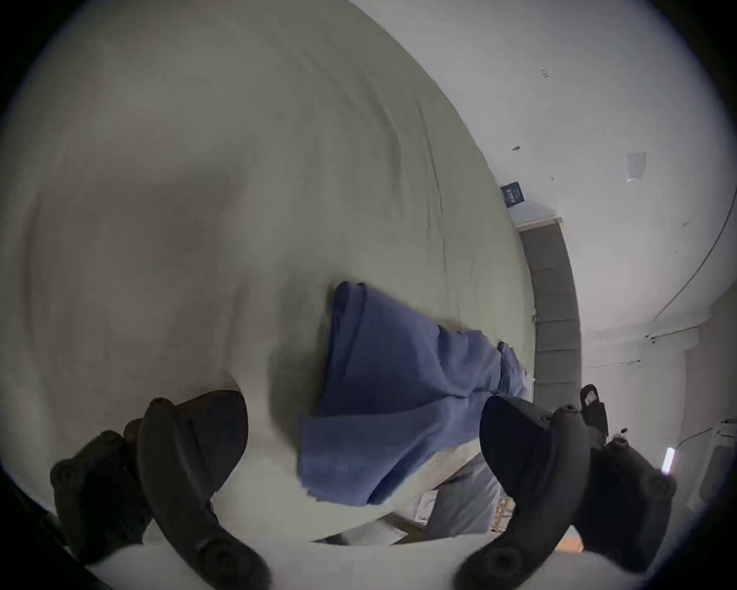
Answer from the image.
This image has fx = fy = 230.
depth of the point at <187, 353>
I need it in centimetres. Digits only. -> 7.5
Of the point at <480, 254> and the point at <286, 415>, is the latter farther from the camera? Return a boolean. -> false
Next, the distance between the point at <480, 254> and the point at <234, 225>. I need it in centimetres. Digits only. -> 39.5
is the point at <441, 188> nearer to camera compared to the point at <234, 225>
Return a boolean. -> false
Quick one: the point at <252, 182> nearer the lens than the point at <558, 300>? Return a boolean. -> true
